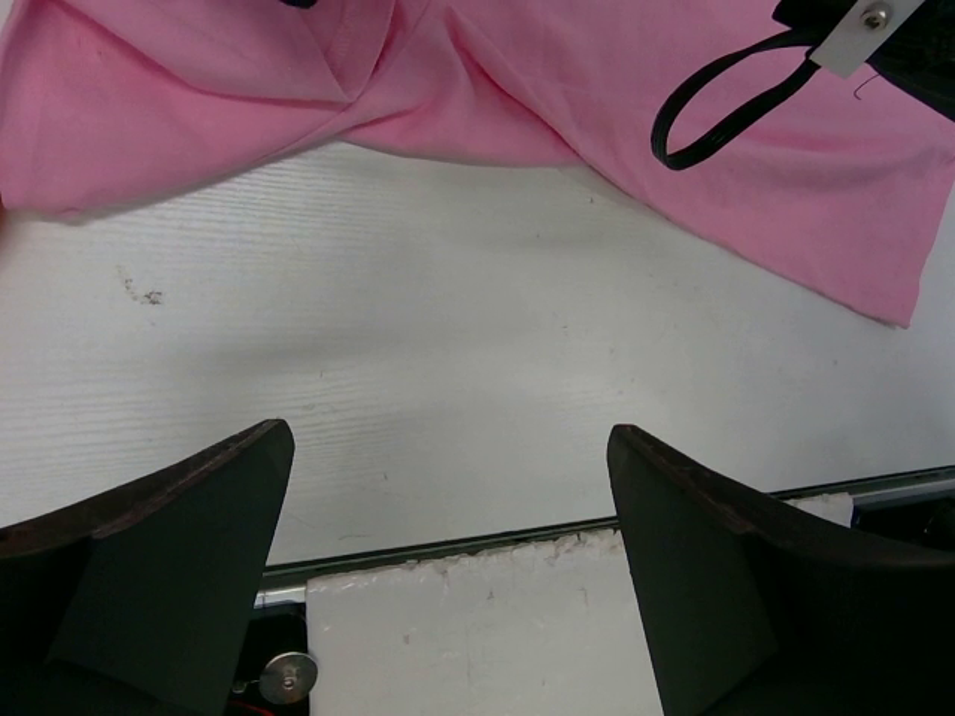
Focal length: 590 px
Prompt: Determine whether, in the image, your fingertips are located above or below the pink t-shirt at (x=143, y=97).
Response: Below.

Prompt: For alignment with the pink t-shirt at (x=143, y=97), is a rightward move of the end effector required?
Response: no

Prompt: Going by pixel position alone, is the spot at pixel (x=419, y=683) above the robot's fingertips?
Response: No.

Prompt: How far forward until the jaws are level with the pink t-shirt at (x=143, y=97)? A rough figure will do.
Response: About 6 in.

